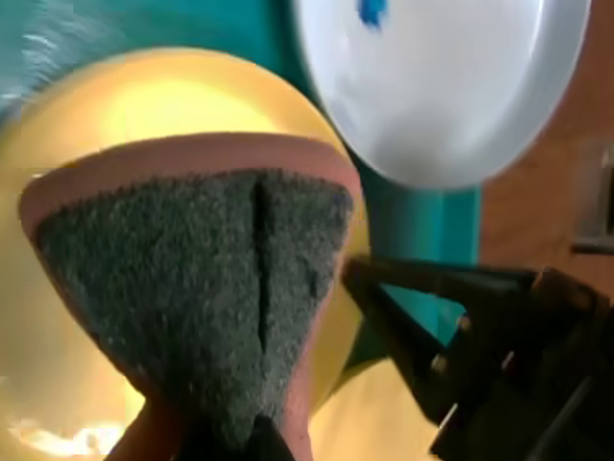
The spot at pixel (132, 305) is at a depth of 0.084 metres.
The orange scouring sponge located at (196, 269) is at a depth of 0.084 metres.
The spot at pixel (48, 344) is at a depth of 0.181 metres.
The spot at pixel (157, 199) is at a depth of 0.084 metres.
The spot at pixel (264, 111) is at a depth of 0.219 metres.
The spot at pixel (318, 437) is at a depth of 0.275 metres.
